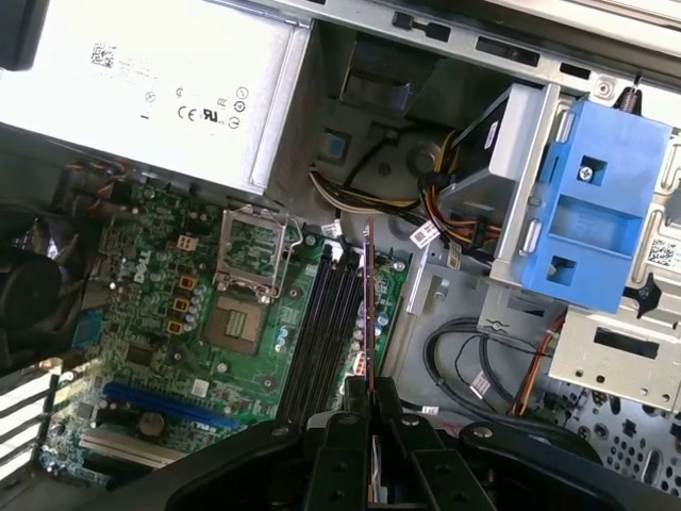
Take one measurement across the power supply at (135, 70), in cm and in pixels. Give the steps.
Real span ≈ 10.7 cm
Endpoints: (39, 44), (272, 108)
Span in pixels = sqrt((272 - 39)^2 + (108 - 44)^2) = 242 px
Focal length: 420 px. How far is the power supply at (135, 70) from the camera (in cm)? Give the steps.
Depth = focal length * real span / span in pixels = 420 * 10.7 / 242 = 18.6 cm
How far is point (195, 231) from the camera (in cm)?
32.9
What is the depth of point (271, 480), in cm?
10.1
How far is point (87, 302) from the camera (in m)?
0.327
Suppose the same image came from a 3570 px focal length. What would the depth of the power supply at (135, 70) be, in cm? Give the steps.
Depth = focal length * real span / span in pixels = 3570 * 10.7 / 242 = 157.8 cm
